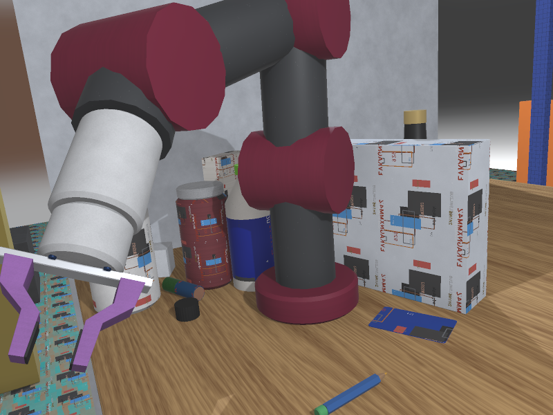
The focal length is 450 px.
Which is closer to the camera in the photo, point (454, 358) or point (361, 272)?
point (454, 358)

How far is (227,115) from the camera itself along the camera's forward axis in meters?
1.081

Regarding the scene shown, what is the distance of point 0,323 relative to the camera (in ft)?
5.476

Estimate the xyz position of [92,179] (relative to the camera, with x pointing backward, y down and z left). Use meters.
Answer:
(-0.299, -0.019, 0.122)

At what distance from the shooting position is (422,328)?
0.500 metres

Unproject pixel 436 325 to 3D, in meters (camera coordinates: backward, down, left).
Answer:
(-0.503, 0.132, -0.179)

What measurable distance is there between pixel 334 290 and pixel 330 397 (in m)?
0.153

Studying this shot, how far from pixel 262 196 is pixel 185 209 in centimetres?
14.7

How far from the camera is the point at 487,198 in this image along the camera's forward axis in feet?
1.746

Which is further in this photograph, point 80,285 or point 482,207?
point 80,285

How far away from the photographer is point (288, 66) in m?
0.491

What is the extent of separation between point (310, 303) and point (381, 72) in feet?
3.062

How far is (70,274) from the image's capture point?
0.969 feet

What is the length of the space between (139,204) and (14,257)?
0.272 feet

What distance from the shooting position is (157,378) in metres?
0.448

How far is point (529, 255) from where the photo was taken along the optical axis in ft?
2.239

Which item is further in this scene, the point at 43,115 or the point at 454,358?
the point at 43,115
